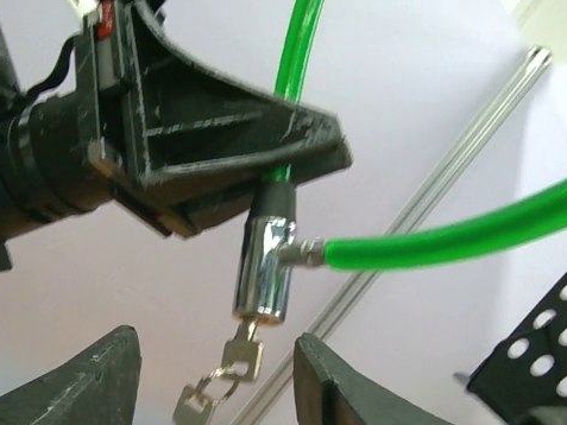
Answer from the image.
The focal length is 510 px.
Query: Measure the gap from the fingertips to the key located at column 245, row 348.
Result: around 45 mm
